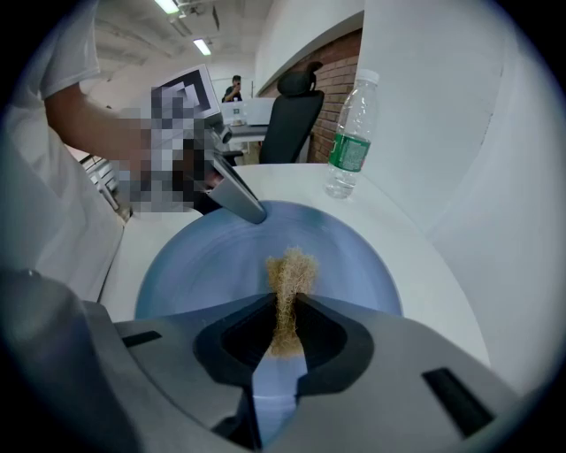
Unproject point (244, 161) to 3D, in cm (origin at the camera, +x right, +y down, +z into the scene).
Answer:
(-73.8, -116.7, 217.3)

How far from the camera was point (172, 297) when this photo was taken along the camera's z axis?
0.11 m

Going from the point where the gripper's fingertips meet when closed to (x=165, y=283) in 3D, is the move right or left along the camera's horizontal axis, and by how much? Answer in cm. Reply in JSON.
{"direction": "left", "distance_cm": 12.4}

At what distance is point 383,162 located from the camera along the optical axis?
0.29 metres

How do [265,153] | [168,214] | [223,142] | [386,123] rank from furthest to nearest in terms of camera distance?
1. [265,153]
2. [386,123]
3. [168,214]
4. [223,142]

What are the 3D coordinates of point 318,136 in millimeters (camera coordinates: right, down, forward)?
(250, -698, 900)

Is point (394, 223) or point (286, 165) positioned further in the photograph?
point (286, 165)

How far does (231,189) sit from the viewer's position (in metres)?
0.13

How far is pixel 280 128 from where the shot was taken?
0.64m

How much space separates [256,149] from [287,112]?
2101 mm

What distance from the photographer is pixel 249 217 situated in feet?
0.52

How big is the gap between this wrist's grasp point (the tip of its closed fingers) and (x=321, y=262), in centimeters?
6.9

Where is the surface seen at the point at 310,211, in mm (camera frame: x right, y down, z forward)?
(32, -21, 173)

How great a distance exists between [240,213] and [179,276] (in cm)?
10.2

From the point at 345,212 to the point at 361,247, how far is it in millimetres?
103

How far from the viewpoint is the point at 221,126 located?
0.13 metres

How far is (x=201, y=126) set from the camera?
0.09 meters

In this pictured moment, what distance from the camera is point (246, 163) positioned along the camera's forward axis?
2.13 metres

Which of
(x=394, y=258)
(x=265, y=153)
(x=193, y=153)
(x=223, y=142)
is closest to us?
(x=193, y=153)

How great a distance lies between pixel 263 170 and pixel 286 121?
47.3 centimetres

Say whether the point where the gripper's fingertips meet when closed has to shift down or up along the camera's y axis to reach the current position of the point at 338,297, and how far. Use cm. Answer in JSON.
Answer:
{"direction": "down", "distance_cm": 2.1}

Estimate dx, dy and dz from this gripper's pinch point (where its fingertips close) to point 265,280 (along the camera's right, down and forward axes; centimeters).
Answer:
(-1.6, 0.8, 3.7)

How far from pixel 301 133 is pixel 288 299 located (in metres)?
0.62

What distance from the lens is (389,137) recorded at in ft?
0.82

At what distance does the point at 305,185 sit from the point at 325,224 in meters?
0.15

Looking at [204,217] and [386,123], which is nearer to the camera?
[204,217]

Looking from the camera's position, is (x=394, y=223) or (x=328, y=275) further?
(x=394, y=223)
